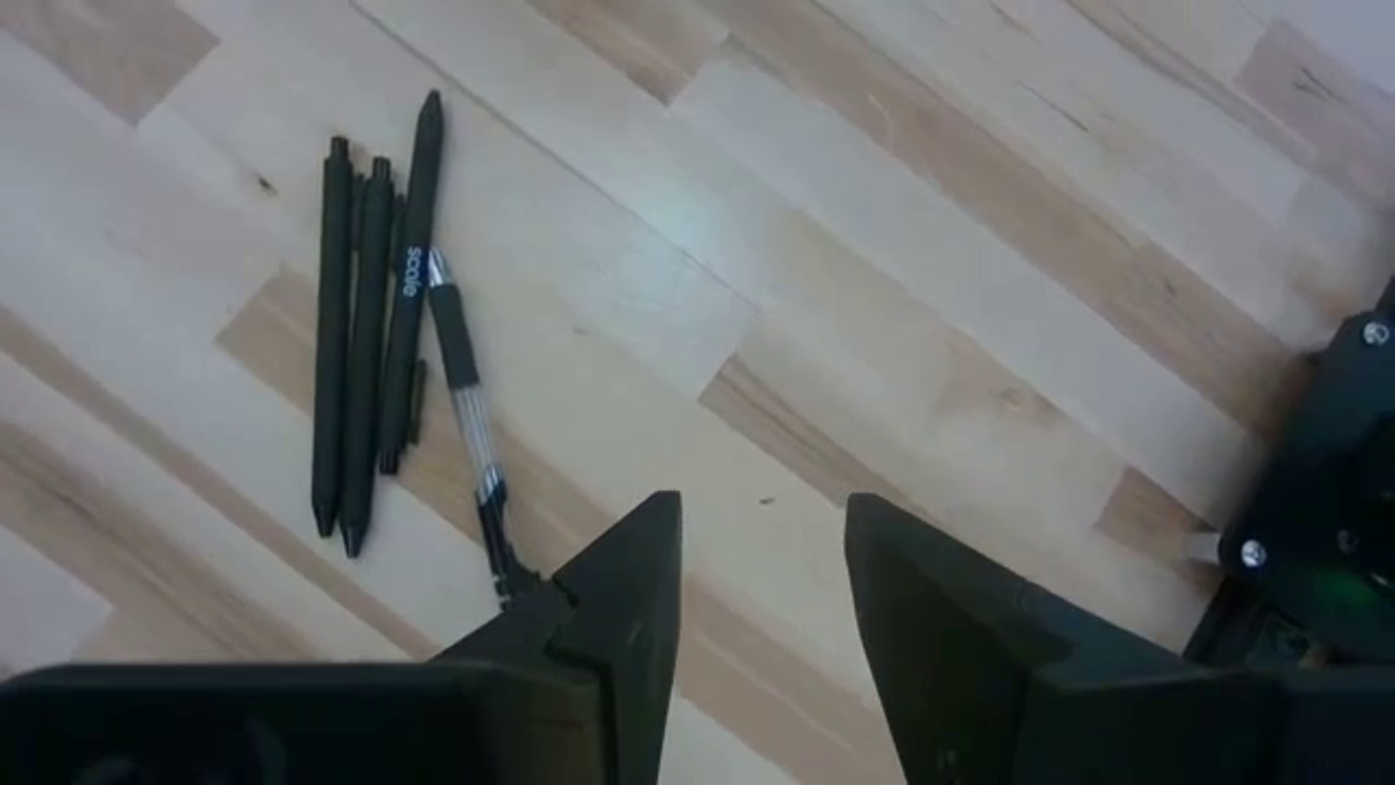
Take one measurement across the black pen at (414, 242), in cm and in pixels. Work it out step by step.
Physical span ≈ 14.4 cm
Edges: (391, 474), (429, 94)
Apparent span = √((429 − 391)² + (474 − 94)²) = 382 px
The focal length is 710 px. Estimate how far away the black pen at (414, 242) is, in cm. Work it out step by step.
Depth = focal length × physical span ÷ apparent span = 710 × 14.4 ÷ 382 = 26.8 cm
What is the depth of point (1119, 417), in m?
0.29
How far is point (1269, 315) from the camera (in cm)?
30.4
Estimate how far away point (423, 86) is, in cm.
27.4
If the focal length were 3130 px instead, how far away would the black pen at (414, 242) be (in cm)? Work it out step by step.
Depth = focal length × physical span ÷ apparent span = 3130 × 14.4 ÷ 382 = 118.0 cm
